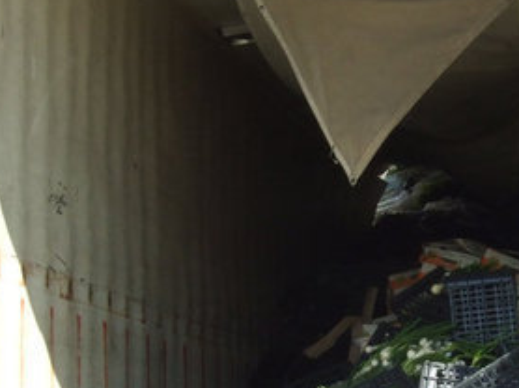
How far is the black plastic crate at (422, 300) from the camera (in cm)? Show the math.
Edge pixels: (390, 306), (448, 307)
True size ≈ 24.9 cm
Apparent size = √((448 - 390)² + (307 - 306)²) = 58 px
Focal length ≈ 1370 px
Depth = focal length · true size / apparent size = 1370 · 24.9 / 58 = 588.2 cm
